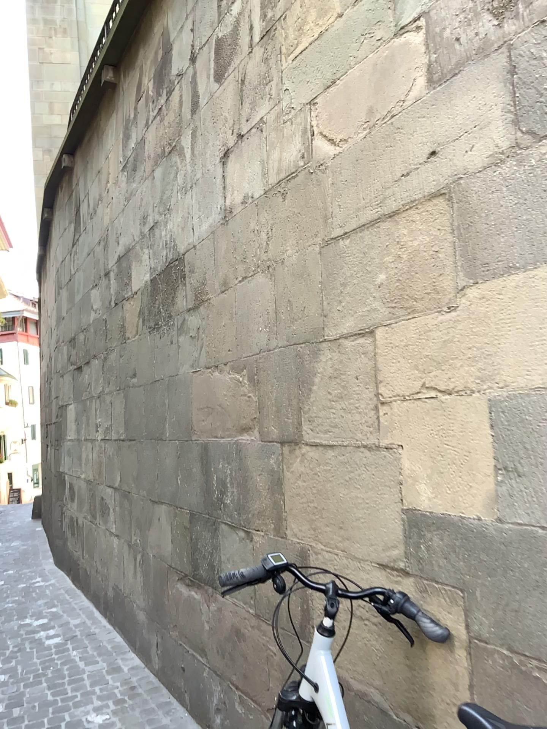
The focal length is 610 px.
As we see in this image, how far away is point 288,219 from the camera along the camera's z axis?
7.40 feet

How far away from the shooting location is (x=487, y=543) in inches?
56.6

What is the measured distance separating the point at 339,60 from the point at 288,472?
1420 mm

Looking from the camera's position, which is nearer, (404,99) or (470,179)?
(470,179)

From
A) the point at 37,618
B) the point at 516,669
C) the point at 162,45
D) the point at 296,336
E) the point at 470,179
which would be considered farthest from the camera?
the point at 37,618

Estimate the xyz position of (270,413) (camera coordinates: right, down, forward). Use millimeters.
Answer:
(-15, 193, 2332)

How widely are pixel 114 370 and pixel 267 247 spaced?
2439 millimetres

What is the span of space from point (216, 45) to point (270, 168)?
36.6 inches

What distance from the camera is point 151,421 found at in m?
3.70

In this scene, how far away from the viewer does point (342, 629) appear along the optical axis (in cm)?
192

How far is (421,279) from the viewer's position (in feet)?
5.45

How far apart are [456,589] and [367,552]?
341 mm

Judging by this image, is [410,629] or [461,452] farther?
[410,629]

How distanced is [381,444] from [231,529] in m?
1.13

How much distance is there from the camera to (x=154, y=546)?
3.61 m

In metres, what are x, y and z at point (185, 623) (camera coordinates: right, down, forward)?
(-0.46, 1.34, 3.12)

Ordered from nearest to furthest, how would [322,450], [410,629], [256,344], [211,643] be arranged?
[410,629], [322,450], [256,344], [211,643]

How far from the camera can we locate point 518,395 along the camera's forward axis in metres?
1.37

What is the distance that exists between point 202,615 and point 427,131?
2.35 m

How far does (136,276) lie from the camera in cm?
391

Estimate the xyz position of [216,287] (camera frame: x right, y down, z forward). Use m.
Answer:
(-0.27, -0.35, 2.83)

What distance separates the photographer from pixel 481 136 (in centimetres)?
148

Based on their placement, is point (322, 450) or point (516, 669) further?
point (322, 450)
